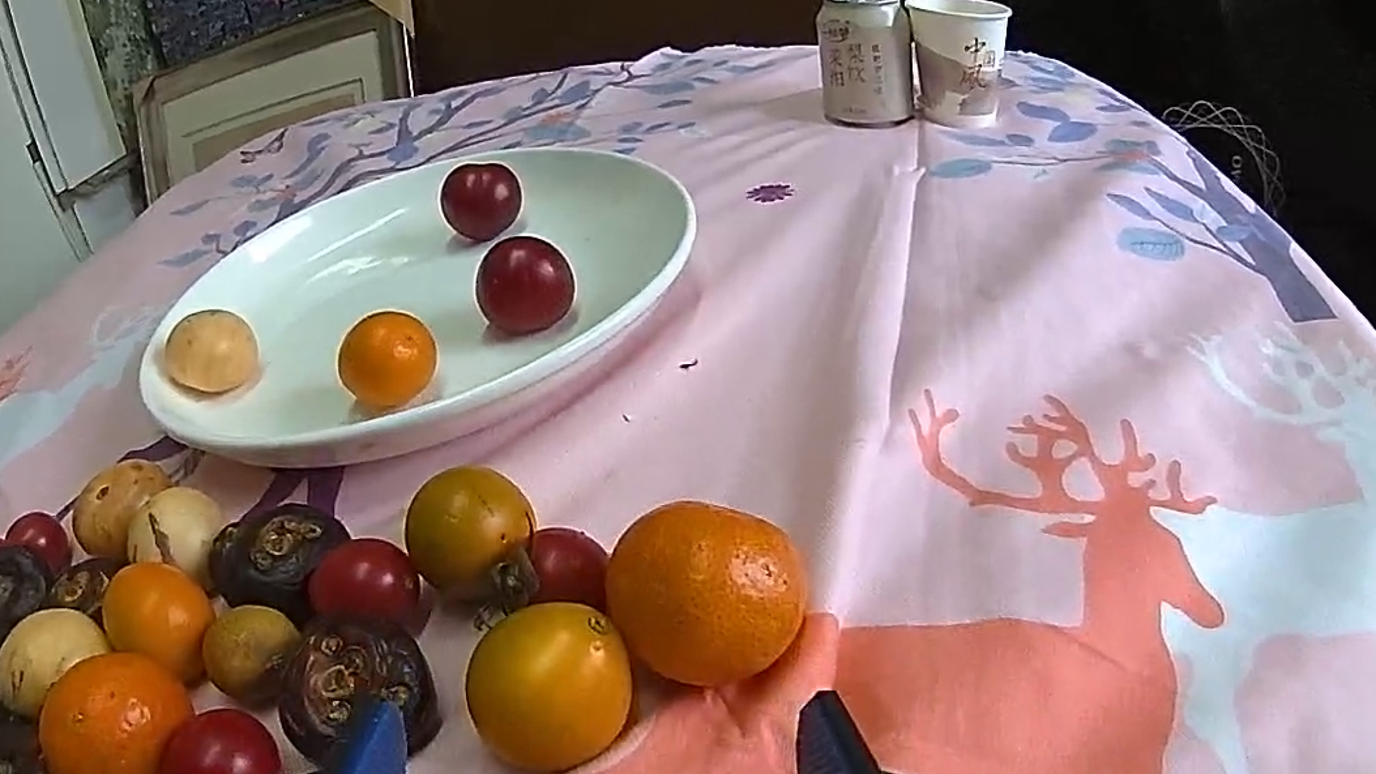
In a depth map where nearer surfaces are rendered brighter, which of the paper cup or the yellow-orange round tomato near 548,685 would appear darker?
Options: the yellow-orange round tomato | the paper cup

the paper cup

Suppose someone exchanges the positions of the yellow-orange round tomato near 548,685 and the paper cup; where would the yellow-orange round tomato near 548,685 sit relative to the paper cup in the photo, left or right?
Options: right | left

right

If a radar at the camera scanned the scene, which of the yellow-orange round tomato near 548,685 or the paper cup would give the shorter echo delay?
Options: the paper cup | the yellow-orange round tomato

the yellow-orange round tomato

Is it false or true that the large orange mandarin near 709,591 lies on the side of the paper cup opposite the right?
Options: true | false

true

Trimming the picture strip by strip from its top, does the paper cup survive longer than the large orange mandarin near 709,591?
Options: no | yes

no

